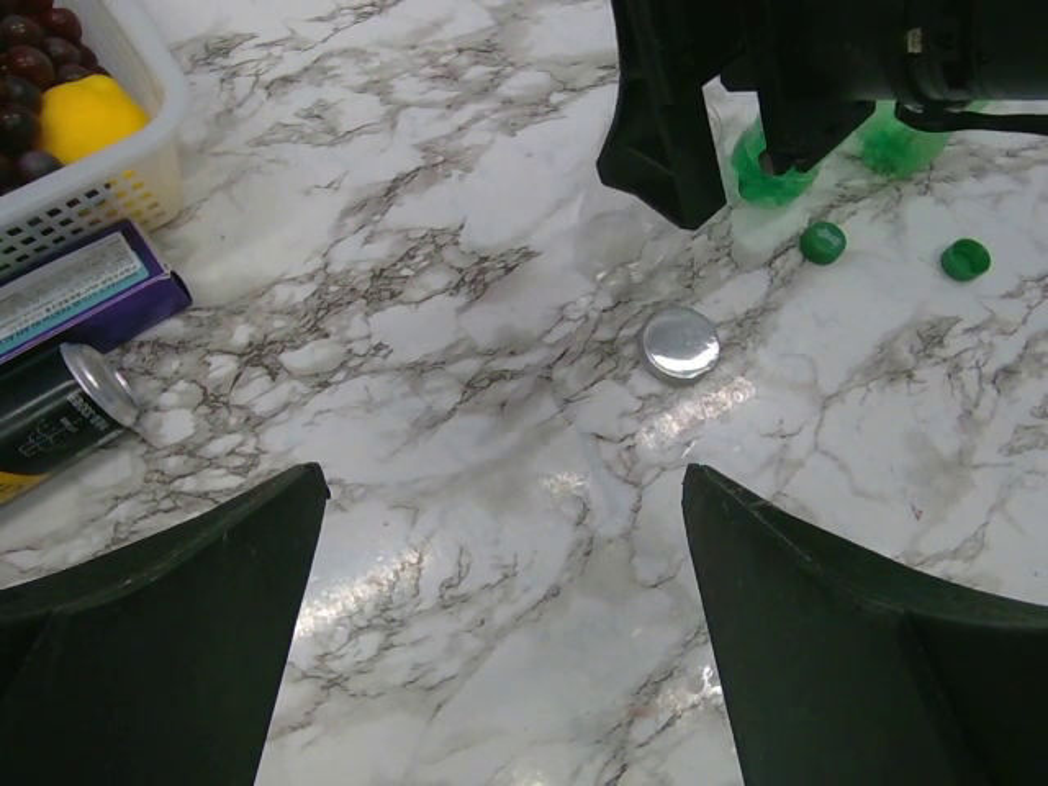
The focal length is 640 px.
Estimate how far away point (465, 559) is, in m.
0.38
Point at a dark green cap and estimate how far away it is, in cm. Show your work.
Location: (966, 261)
Opposite edges: (950, 277), (981, 245)
Size in pixels = sqrt((981 - 950)^2 + (277 - 245)^2) = 45 px
Real size ≈ 3.2 cm
Distance from the camera = focal length * real size / size in pixels = 640 * 3.2 / 45 = 45.5 cm
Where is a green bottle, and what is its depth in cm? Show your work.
Location: (762, 189)
Opposite edges: (735, 146), (797, 197)
Size in pixels = sqrt((797 - 735)^2 + (197 - 146)^2) = 80 px
Real size ≈ 5.8 cm
Distance from the camera = focal length * real size / size in pixels = 640 * 5.8 / 80 = 46.4 cm
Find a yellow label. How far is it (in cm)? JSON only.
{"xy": [12, 483], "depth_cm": 33.3}
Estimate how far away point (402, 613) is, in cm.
36.3
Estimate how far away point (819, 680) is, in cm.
8.0
